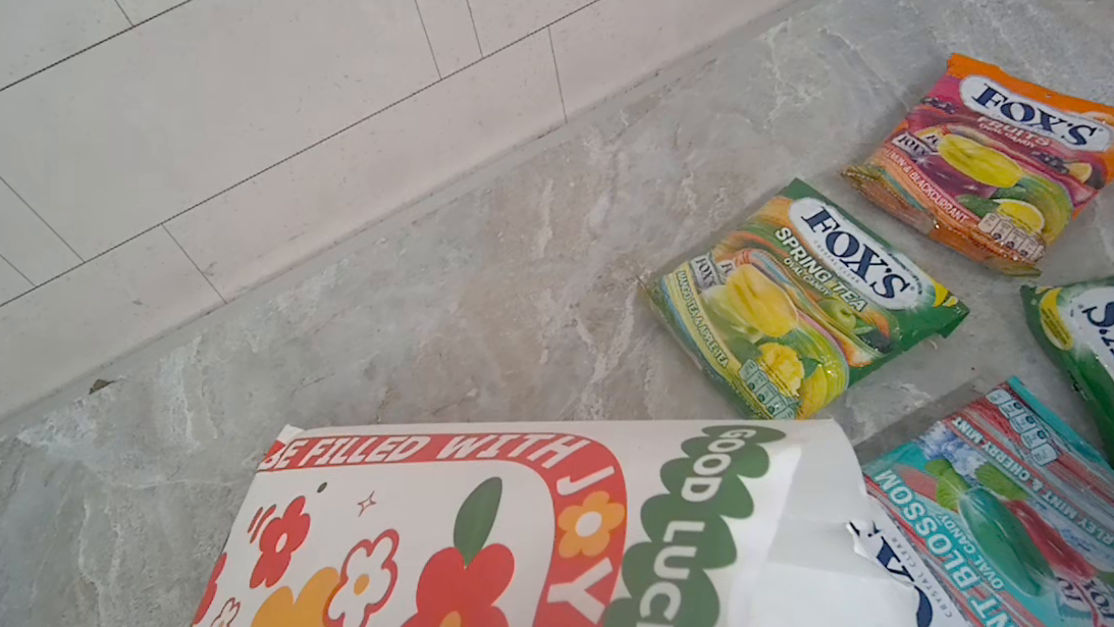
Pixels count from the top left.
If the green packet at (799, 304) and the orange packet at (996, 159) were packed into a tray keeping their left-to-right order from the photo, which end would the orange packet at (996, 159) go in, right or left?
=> Right
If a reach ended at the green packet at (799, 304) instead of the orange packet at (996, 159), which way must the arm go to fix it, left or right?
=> Right
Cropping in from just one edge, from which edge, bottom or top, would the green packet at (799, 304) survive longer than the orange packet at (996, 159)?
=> Top
